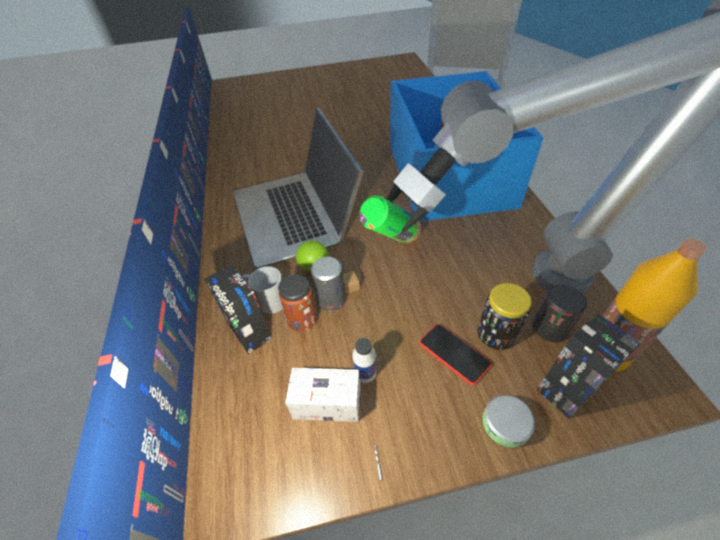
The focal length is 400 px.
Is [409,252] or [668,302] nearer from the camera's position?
[668,302]

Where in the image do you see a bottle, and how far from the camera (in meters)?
[656, 294], 0.624 meters

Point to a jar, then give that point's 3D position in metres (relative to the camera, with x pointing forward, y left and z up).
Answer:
(504,316), at (0.750, -0.273, -0.088)

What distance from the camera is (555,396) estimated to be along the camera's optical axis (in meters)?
0.73

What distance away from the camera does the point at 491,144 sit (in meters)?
0.69

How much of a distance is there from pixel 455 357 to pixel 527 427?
0.18 metres

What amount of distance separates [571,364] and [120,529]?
26.82 inches

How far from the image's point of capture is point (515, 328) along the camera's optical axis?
2.520ft

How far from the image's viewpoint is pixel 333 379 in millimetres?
723

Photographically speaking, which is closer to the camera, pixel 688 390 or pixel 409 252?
pixel 688 390

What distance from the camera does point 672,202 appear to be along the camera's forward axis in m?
2.13

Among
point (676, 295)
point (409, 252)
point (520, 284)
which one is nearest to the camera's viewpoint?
point (676, 295)

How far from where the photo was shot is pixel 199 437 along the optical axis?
74.0 cm

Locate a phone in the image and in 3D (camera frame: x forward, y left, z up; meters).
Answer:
(455, 354), at (0.821, -0.198, -0.174)

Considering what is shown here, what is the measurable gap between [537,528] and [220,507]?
1005 millimetres

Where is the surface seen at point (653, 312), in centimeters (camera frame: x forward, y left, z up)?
(64.6, -47.9, -7.0)

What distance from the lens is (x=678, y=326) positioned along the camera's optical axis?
162.6 centimetres

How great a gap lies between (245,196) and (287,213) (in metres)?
0.17

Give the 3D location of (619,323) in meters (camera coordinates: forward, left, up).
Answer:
(0.706, -0.462, -0.095)

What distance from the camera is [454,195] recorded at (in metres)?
1.06

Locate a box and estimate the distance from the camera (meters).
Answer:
[586, 364], 0.628 meters
